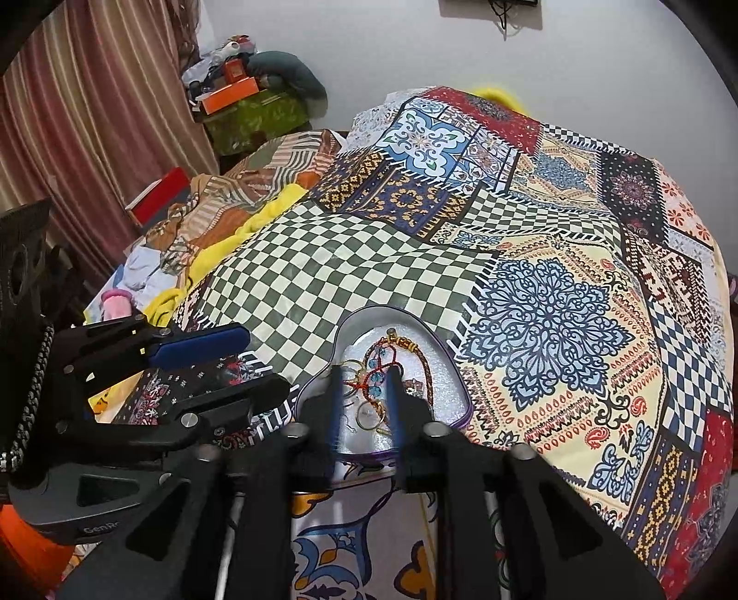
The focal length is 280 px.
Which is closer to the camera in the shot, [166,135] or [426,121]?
[426,121]

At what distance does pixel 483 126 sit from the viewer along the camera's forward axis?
40.6cm

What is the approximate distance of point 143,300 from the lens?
1.705ft

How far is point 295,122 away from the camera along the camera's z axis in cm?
134.6

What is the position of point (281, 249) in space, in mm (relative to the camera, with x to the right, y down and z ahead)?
(-78, -57, 276)

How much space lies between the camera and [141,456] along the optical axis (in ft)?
0.225

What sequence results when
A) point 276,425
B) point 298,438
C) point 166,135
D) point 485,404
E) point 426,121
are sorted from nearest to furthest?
point 298,438, point 485,404, point 276,425, point 426,121, point 166,135

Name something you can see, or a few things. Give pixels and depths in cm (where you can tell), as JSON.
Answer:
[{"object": "striped curtain", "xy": [92, 116]}, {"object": "patchwork bedspread", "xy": [544, 296], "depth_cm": 18.7}, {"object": "heart-shaped tin", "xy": [369, 317], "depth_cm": 19.1}]

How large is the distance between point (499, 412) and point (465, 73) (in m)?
1.306

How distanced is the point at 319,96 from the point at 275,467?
1.710m

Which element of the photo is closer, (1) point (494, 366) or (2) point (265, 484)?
(2) point (265, 484)

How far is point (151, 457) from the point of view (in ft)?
0.232

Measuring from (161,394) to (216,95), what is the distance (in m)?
1.399

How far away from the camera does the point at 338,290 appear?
0.239 meters

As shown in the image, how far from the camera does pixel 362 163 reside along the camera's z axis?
355 millimetres

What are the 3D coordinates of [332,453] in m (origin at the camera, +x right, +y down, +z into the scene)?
(-0.008, 0.041, 0.071)

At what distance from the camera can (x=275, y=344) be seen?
229mm

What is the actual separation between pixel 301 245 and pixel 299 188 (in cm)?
26.6
